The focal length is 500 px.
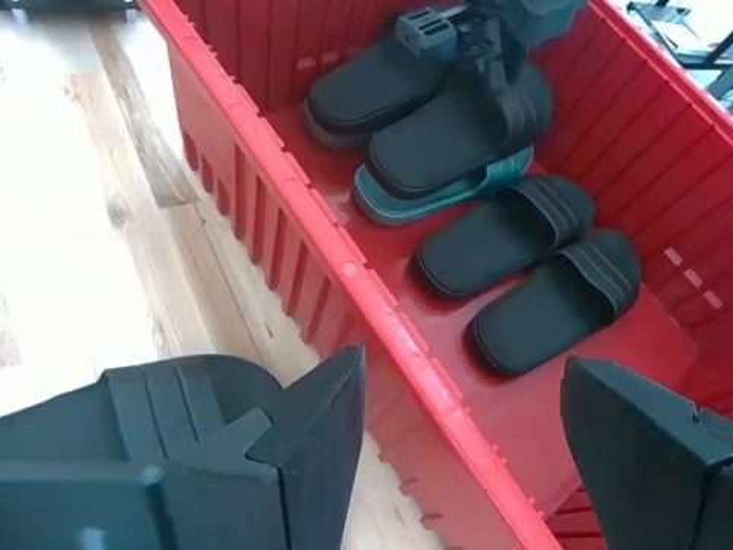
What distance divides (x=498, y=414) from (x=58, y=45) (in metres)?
0.610

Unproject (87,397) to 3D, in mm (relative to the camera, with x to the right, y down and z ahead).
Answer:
(-200, 89, 375)

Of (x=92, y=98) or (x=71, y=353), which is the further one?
(x=92, y=98)

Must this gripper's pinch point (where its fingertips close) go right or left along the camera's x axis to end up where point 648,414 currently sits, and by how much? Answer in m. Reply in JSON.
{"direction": "right", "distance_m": 0.020}

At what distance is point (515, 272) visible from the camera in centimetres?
53.6

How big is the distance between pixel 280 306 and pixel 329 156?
19.9 centimetres

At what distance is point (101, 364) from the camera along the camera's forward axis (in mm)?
418

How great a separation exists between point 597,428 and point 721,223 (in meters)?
0.522

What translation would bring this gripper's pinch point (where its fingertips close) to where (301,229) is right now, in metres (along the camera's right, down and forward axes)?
(-0.059, -0.046, 0.188)

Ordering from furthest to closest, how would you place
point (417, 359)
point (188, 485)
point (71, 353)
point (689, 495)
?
1. point (71, 353)
2. point (417, 359)
3. point (689, 495)
4. point (188, 485)

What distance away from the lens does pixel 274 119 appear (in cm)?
58.8

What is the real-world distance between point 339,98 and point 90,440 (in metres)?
0.396

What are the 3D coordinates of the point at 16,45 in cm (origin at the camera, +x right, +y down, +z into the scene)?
(-36.3, -24.0, 55.2)

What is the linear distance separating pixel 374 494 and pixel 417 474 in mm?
66

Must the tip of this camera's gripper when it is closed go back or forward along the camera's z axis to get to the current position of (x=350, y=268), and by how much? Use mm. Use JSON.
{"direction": "forward", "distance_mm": 177}

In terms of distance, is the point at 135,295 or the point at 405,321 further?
the point at 135,295

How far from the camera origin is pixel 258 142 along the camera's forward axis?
0.314 meters

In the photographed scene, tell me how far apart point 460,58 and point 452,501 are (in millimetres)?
362

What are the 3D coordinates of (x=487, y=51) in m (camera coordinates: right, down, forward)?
(0.110, -0.201, 0.436)

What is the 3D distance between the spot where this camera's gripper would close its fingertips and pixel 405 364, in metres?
0.160

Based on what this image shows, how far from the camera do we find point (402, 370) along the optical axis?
0.265 meters

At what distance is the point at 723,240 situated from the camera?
19.11 inches

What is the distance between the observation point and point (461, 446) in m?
0.249

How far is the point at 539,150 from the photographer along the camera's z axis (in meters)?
0.641

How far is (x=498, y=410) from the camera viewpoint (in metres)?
0.476

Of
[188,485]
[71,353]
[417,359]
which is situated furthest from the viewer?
[71,353]

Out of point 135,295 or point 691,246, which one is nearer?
point 135,295
